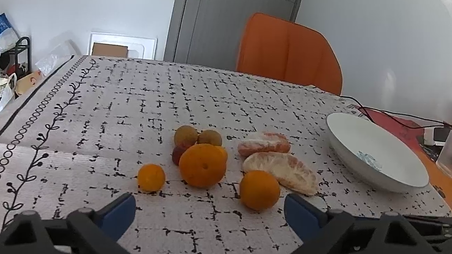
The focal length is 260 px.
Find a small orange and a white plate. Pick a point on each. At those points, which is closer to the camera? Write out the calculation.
Small orange: pixel (151, 177), depth ≈ 21.5 cm
White plate: pixel (380, 158), depth ≈ 38.5 cm
Compare the depths: 21.5 < 38.5
Closer: small orange
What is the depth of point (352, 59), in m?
1.190
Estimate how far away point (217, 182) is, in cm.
24.0
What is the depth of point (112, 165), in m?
0.235
